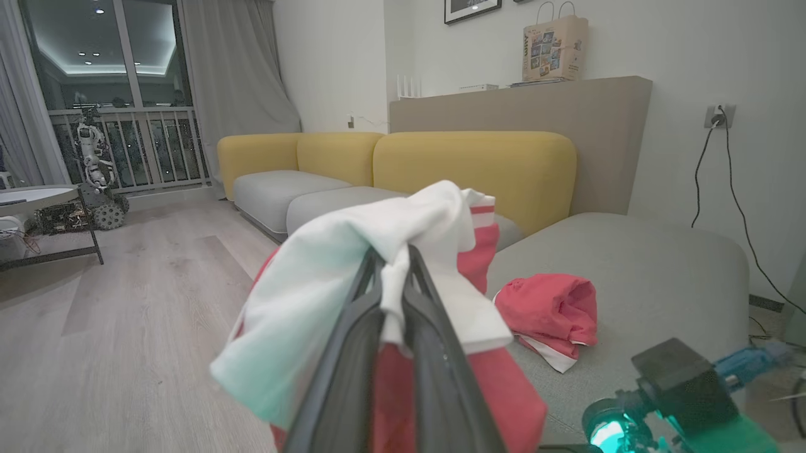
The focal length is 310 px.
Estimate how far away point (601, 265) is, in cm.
76.5
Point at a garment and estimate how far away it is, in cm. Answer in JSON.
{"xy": [544, 302], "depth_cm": 48.6}
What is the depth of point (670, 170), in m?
1.237
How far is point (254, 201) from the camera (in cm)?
212.6
